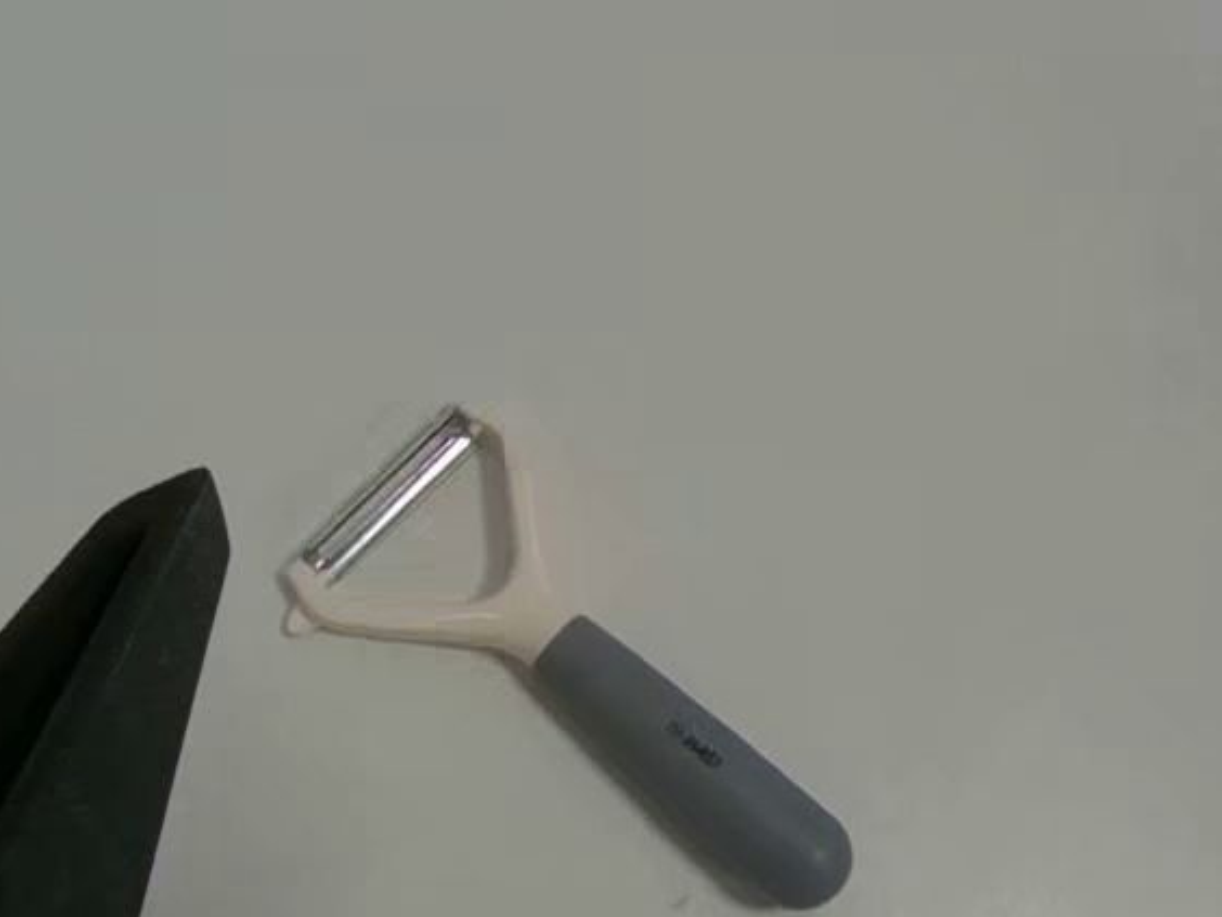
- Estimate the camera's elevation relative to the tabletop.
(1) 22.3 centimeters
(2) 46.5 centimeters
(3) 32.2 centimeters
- (3)
